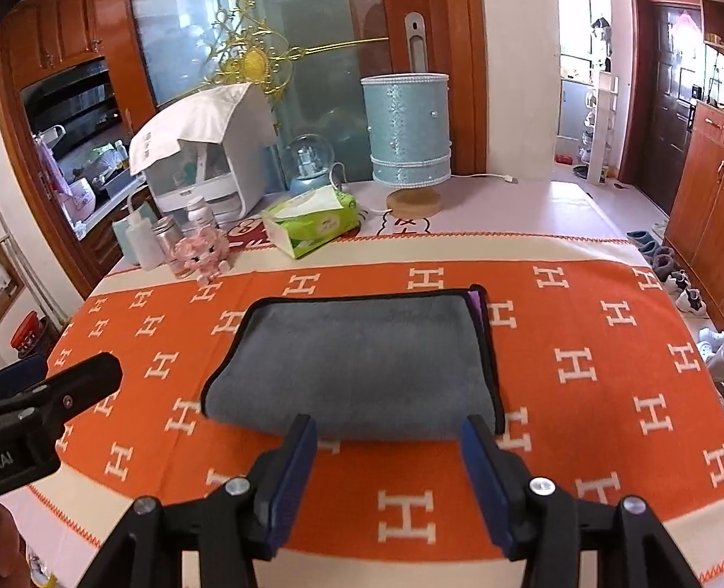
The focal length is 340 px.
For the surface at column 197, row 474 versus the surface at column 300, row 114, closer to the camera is the surface at column 197, row 474.
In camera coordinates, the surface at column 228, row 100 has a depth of 54 centimeters.
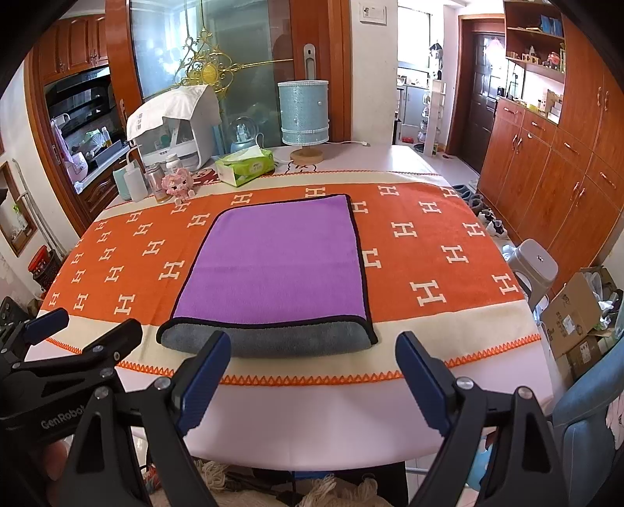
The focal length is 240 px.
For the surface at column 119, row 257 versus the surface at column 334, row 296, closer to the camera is the surface at column 334, row 296.
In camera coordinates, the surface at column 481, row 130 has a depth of 201 centimeters.
